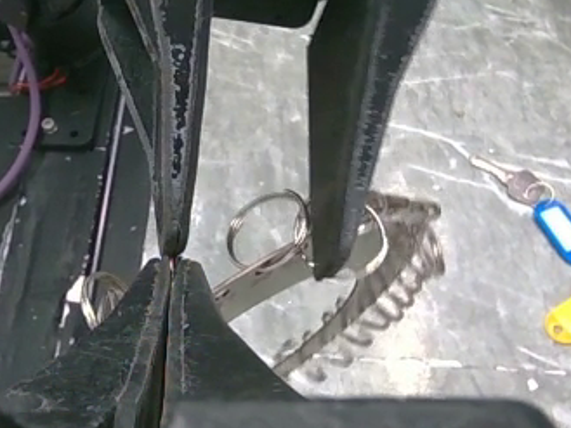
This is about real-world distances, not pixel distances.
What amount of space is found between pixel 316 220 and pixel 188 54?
5.0 cm

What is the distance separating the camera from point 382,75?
144mm

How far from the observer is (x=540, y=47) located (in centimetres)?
54.6

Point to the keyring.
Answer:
(384, 239)

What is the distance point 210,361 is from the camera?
3.50 inches

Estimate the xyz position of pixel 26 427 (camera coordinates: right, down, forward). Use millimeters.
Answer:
(-16, 13, 41)

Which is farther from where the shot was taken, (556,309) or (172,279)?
(556,309)

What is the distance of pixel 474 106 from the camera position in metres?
0.526

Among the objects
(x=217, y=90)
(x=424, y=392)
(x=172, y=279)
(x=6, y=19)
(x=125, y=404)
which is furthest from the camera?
(x=217, y=90)

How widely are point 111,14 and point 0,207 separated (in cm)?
36.0

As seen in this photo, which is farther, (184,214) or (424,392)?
(424,392)

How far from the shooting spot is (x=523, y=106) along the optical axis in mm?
524

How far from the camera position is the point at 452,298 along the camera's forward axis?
464 mm

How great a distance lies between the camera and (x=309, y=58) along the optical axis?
18.6cm

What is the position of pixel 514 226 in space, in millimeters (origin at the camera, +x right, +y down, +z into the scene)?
(153, 8, 484)

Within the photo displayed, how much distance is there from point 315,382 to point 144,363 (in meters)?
0.365

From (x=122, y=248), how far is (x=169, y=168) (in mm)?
359

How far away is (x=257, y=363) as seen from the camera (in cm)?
9.0

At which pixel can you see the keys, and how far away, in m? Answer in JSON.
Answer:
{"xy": [566, 231], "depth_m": 0.477}
